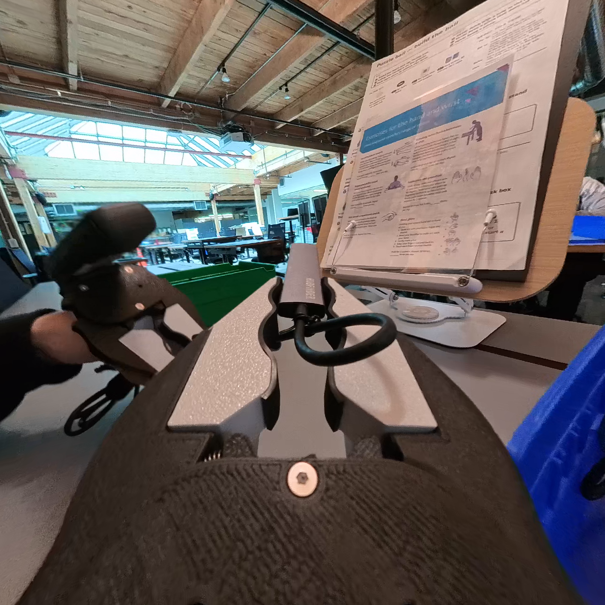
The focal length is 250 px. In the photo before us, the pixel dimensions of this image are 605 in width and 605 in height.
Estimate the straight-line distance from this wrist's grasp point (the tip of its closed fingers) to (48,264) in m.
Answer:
0.218

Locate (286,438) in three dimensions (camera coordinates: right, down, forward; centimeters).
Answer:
(-1.4, 12.3, 23.0)

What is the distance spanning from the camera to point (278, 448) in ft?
0.723

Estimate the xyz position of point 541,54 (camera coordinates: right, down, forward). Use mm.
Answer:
(285, -296, 303)

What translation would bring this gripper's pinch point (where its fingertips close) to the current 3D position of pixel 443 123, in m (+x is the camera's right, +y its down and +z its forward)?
(0.202, -0.243, 0.212)

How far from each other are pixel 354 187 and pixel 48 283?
67.10 inches

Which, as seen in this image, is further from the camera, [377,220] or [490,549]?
[377,220]

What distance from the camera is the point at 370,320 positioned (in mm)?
92

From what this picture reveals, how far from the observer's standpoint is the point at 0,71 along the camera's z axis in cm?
334.9

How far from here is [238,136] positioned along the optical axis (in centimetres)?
492.2

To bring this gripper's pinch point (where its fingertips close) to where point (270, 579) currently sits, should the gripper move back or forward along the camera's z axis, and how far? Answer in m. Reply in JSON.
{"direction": "back", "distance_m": 0.114}

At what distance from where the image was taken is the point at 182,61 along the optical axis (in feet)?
11.656

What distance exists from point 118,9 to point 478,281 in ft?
15.572

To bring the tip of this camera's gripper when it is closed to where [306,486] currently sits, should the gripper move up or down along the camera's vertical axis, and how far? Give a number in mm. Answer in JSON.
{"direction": "down", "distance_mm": 53}

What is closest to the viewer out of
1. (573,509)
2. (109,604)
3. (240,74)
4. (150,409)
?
(109,604)

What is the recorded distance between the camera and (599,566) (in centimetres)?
13.0

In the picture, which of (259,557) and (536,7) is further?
(536,7)

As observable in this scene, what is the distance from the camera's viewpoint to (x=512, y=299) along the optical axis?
27.1 cm

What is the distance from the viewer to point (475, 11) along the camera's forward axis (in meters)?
0.393

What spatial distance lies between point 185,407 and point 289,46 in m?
5.137

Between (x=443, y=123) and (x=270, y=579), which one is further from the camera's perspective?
(x=443, y=123)

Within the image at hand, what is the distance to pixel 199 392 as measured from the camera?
0.233 feet

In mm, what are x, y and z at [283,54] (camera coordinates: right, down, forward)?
(-286, -3666, 3750)

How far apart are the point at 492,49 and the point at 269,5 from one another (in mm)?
4179

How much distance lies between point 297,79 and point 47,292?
5390 mm

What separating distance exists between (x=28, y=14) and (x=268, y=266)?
4760mm

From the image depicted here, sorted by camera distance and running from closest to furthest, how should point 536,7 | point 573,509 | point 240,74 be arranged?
point 573,509 → point 536,7 → point 240,74
